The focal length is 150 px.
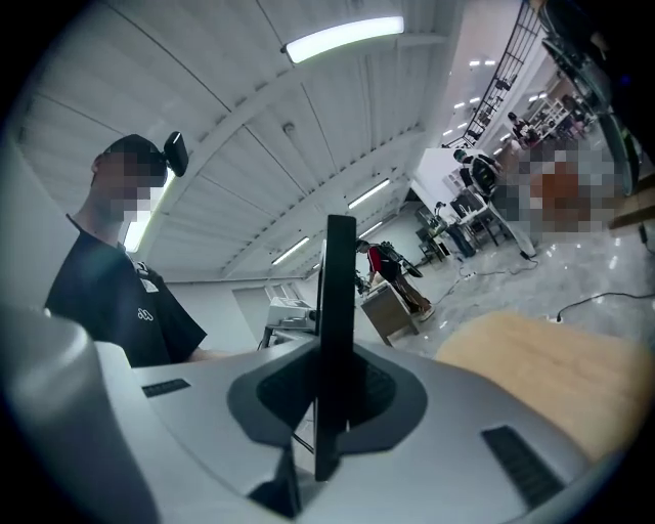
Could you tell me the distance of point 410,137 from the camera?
1814 millimetres

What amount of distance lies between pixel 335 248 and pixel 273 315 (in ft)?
0.53

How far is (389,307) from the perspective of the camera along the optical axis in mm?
1697

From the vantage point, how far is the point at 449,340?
0.70 m

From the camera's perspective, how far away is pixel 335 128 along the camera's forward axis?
1.42 meters

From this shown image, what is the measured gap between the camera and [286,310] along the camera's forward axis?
0.675 ft

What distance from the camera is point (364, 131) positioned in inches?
62.84

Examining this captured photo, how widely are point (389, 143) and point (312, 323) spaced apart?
2694mm

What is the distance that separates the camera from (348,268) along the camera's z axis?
0.291 ft

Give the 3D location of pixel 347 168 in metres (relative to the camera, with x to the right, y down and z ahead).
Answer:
(0.262, -1.401, 2.073)

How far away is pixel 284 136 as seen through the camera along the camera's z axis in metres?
1.29

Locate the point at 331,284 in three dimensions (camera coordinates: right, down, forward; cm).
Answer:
(0.1, 1.2, 8.8)

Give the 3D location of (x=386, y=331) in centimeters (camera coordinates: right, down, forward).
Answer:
(67.2, 80.5, 169.7)

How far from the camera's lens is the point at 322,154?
170.4cm

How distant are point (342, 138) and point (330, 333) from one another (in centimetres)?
216.7
